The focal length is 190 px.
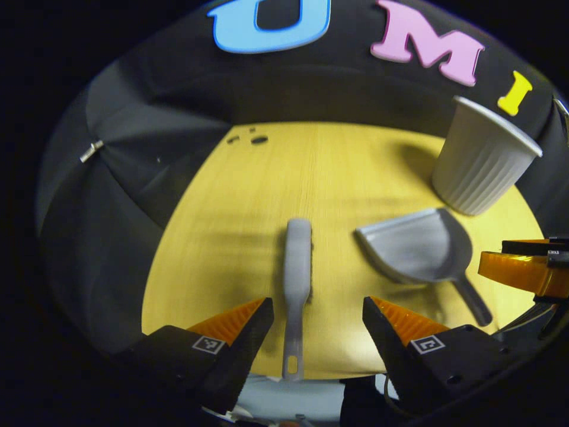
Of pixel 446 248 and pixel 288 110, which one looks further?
pixel 288 110

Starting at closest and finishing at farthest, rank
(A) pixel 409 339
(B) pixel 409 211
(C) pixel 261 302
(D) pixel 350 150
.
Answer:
(A) pixel 409 339 < (C) pixel 261 302 < (B) pixel 409 211 < (D) pixel 350 150

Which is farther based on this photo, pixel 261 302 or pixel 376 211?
pixel 376 211

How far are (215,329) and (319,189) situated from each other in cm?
34.6

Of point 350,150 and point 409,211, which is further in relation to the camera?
point 350,150

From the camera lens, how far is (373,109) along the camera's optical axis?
0.478 metres

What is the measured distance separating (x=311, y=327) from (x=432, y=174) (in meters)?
0.457

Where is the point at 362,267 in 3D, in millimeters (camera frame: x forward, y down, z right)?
(265, 95, 118)

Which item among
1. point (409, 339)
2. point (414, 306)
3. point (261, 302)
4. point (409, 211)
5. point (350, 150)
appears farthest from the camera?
point (350, 150)

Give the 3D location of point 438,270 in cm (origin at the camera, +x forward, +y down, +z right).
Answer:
(22.0, 10.8, 24.7)

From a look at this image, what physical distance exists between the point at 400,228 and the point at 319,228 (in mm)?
147

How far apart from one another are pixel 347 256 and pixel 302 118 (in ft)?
1.770

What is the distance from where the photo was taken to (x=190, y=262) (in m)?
0.313

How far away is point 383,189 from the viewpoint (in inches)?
14.42

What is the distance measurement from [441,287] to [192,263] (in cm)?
44.0

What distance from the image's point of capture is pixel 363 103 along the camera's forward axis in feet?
1.529

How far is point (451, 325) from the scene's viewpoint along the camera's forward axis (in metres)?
0.162

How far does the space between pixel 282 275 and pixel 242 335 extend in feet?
0.644

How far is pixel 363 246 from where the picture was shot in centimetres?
28.7

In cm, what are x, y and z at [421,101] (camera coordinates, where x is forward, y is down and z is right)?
(37.8, -41.7, 40.8)

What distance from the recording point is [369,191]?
1.199ft

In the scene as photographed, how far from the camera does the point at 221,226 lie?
0.358m

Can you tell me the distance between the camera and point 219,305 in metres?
0.257
